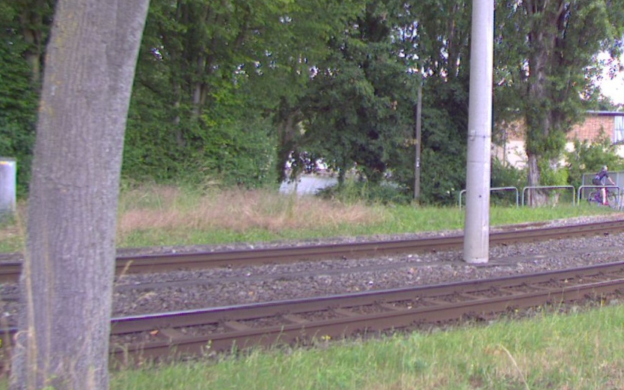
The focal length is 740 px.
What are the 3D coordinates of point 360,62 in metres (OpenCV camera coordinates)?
(1.96, -5.09, 29.65)

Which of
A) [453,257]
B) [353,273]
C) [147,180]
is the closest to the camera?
[353,273]

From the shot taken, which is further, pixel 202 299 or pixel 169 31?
pixel 169 31

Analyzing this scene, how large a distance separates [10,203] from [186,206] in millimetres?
3119

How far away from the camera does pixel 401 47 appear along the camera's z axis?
95.2ft

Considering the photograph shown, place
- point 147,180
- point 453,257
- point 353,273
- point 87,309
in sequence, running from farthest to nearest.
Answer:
point 147,180 > point 453,257 > point 353,273 > point 87,309

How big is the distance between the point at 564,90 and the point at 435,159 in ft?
18.9

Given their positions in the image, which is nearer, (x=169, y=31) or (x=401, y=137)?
(x=169, y=31)

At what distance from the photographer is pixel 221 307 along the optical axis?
7.73 m

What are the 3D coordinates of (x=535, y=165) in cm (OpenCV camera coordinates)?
(846, -107, 2724)

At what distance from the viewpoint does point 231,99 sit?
19315 mm

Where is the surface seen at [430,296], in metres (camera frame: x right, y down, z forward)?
(1.45, 1.19, 8.94)

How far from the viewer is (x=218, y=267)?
10.3 metres

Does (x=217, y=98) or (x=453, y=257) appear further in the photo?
(x=217, y=98)

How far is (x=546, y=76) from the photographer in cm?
2687

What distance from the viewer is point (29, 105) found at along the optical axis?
16.8 metres

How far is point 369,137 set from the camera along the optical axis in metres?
27.2

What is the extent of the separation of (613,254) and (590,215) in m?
9.11

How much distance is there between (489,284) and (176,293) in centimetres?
403

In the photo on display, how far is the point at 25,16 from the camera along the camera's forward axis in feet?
54.8

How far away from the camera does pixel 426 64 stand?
30.1 m

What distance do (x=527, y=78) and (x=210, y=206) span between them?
16.1m

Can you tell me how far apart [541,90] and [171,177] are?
14843mm
